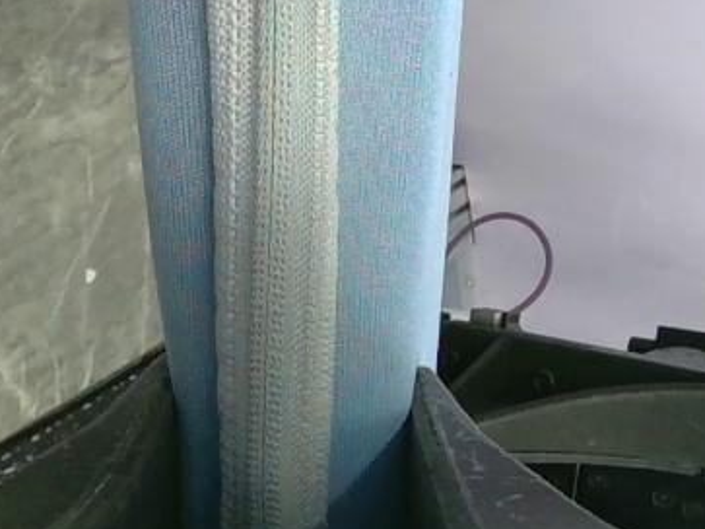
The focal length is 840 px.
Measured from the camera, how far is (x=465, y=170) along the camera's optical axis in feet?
3.030

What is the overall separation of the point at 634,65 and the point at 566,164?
0.402 ft

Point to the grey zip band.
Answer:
(274, 197)

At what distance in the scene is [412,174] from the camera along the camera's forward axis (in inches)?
4.21

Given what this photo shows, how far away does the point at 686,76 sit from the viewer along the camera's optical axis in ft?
2.419

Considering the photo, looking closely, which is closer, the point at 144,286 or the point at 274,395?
the point at 274,395

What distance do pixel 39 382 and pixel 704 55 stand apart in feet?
1.947

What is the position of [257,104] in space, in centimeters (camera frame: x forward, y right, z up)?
(9.9, -1.1, 1.9)

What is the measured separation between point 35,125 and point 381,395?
1.560 feet

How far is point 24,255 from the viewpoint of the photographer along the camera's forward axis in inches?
20.89

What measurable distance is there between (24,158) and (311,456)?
1.541 feet

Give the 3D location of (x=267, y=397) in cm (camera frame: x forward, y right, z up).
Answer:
(10.7, -1.1, -1.7)

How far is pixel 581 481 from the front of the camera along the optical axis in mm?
229

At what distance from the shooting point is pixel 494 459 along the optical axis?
99 mm

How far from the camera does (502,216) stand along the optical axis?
923mm

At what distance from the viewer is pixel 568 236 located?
2.892 feet

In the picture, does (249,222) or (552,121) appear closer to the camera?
(249,222)

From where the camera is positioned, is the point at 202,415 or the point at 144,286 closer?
the point at 202,415
